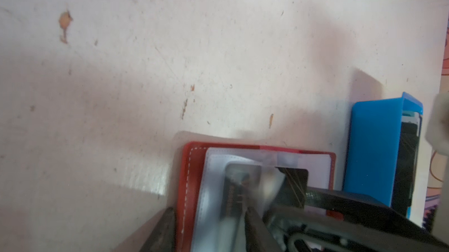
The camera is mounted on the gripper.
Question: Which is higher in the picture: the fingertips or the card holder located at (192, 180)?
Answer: The card holder located at (192, 180)

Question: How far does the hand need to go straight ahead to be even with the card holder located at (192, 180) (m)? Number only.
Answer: 0.01

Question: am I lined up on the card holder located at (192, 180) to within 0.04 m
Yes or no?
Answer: Yes

